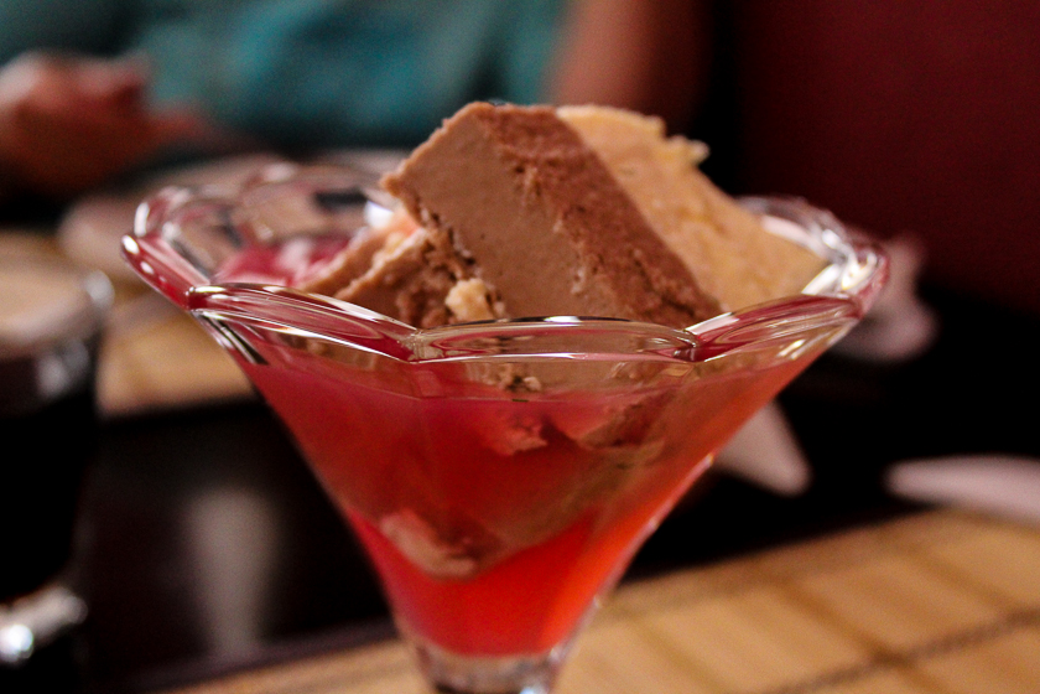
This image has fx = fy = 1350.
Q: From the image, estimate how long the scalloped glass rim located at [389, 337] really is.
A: Roughly 10.7 cm.
